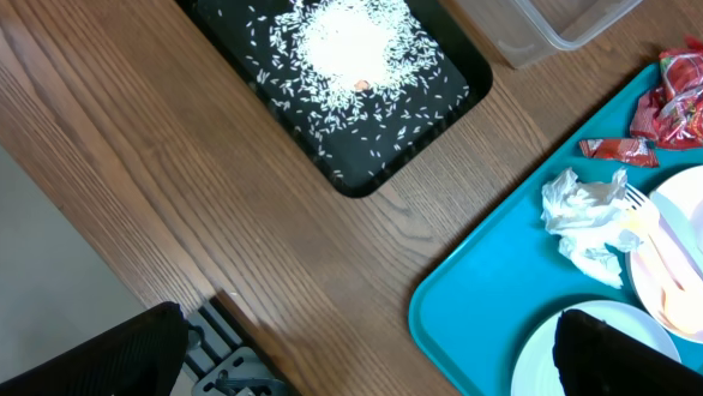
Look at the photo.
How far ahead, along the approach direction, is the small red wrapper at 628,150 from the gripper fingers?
0.298 m.
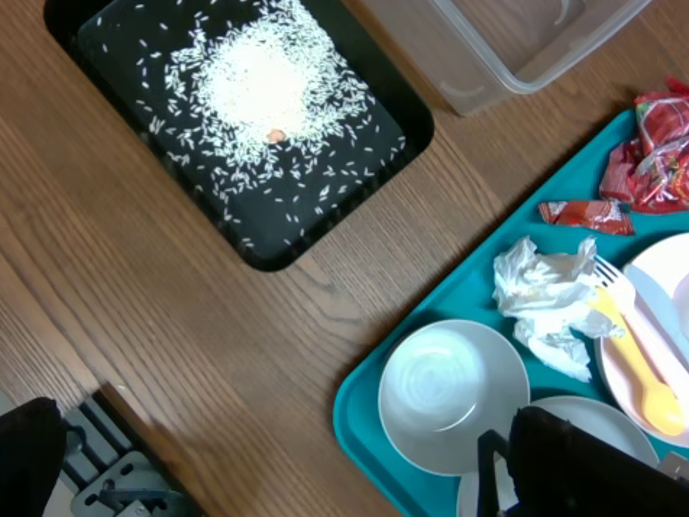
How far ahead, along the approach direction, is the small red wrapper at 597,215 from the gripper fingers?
0.298 m.
